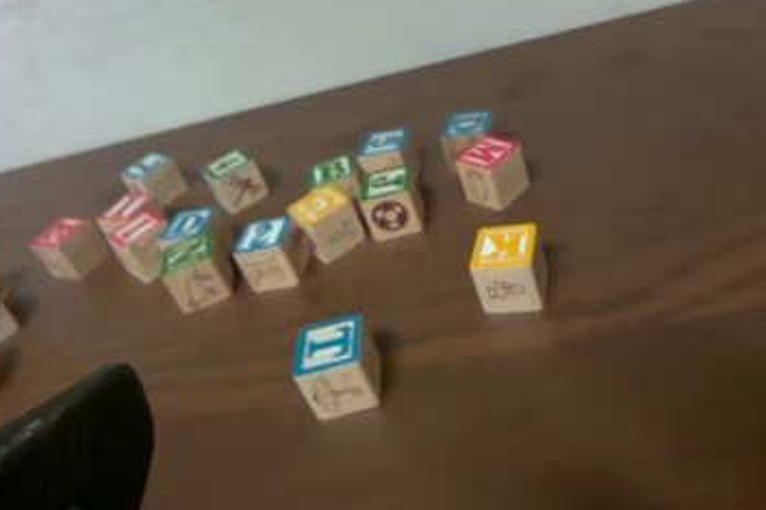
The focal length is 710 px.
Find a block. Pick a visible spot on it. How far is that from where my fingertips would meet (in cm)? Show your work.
Where the fingertips would meet: pixel (482, 411), depth ≈ 9.5 cm
Block: pixel (339, 376), depth ≈ 30.2 cm
Ahead = object depth - fingertip depth = 30.2 - 9.5 = 20.7 cm
Right of the fingertips ≈ -6.2 cm
Down from the fingertips ≈ 6.1 cm
Straight-line distance = √(ahead² + right² + down²) = √(20.7² + (-6.2)² + 6.1²) = 22.5 cm
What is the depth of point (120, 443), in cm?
8.8
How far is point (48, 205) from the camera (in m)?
0.578
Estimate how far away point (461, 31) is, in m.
0.615
